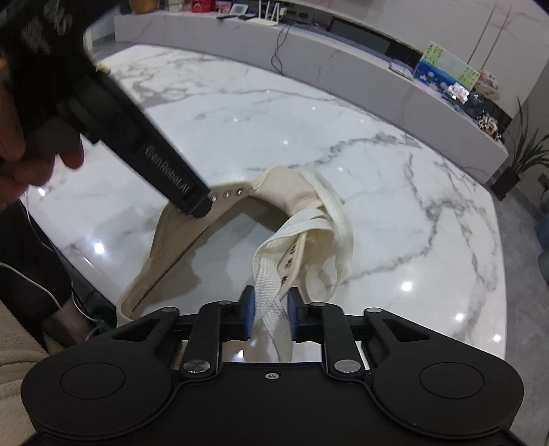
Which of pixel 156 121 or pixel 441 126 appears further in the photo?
pixel 441 126

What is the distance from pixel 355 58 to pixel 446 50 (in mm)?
639

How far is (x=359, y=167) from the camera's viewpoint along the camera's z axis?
393 mm

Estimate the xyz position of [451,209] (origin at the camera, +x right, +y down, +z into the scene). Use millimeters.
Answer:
(331, -39, 391)

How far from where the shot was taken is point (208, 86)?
0.463 meters

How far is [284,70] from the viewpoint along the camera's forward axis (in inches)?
56.84

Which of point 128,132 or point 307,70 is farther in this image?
point 307,70

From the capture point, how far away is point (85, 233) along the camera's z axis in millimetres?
247

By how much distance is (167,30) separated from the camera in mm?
1475

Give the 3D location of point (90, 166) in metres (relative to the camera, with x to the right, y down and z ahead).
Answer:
(-0.269, -0.095, 0.302)

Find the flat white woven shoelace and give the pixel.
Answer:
[275,292]

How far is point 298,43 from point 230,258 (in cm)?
155.8

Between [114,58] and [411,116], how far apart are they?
60.09 inches

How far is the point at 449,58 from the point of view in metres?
1.018

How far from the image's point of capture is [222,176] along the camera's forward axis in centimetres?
32.9

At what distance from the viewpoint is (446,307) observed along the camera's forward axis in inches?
10.91

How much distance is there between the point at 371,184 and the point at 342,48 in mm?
1364

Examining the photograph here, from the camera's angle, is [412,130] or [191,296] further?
[412,130]
